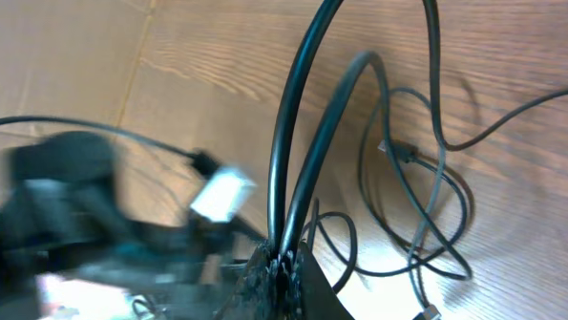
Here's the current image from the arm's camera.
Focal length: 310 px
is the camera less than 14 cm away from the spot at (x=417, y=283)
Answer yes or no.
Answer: No.
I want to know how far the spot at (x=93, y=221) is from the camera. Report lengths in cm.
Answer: 20.6 cm.
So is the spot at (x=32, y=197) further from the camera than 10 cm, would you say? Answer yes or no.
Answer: Yes.
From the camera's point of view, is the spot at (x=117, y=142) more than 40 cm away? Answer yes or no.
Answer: Yes.
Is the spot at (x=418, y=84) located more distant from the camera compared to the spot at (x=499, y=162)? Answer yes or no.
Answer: Yes.
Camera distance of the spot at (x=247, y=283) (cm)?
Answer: 7.4 cm.
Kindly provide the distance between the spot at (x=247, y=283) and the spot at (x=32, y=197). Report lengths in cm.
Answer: 18.4 cm.
